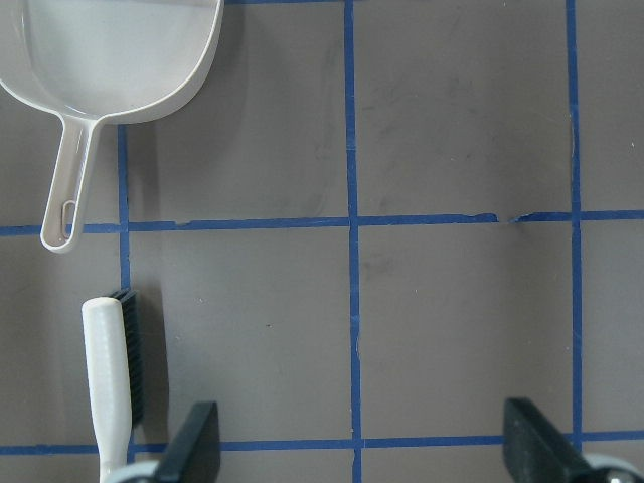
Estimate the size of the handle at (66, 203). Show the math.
True span ≈ 12.4 cm
Edges: (58, 251), (82, 118)
Span in pixels = √((82 − 58)² + (251 − 118)²) = 135 px
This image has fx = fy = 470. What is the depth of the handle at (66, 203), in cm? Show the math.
Depth = focal length × true span ÷ span in pixels = 470 × 12.4 ÷ 135 = 43.2 cm
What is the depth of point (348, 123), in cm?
49.2
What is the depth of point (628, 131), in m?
0.491
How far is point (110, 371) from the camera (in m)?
0.444
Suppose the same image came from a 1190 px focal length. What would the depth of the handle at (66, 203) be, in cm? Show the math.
Depth = focal length × true span ÷ span in pixels = 1190 × 12.4 ÷ 135 = 109.3 cm
